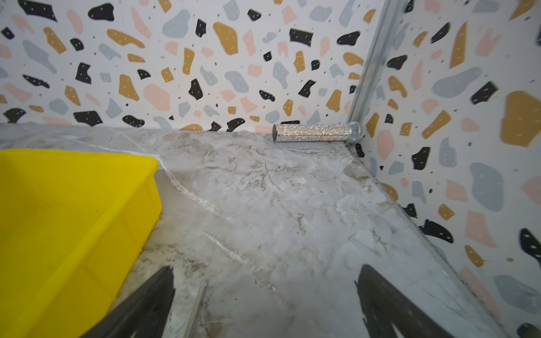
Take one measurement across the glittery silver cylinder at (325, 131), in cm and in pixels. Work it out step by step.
Actual size ≈ 22.0 cm
Edges: (272, 132), (362, 131)
Apparent size = √((362 - 272)² + (132 - 131)²) = 90 px
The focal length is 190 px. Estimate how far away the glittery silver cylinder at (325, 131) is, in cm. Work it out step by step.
Distance = focal length × actual size / apparent size = 190 × 22.0 / 90 = 46.4 cm
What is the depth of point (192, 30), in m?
0.391
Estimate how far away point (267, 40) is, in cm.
41.4
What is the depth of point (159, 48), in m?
0.401
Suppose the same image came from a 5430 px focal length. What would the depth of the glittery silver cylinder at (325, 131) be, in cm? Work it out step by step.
Distance = focal length × actual size / apparent size = 5430 × 22.0 / 90 = 1327.3 cm
